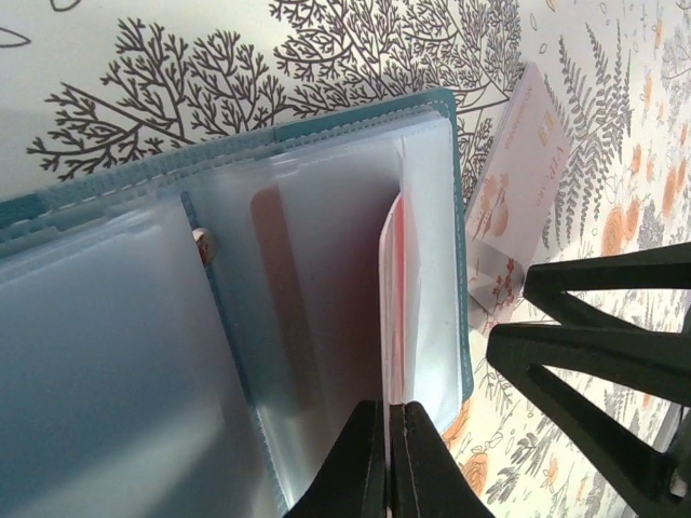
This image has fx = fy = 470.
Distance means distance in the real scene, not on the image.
| point [69, 351] / point [301, 358] distance | 5 cm |
| point [257, 125] z distance from camera | 9 cm |
| Euclidean distance point [214, 124] to point [257, 125] | 1 cm |
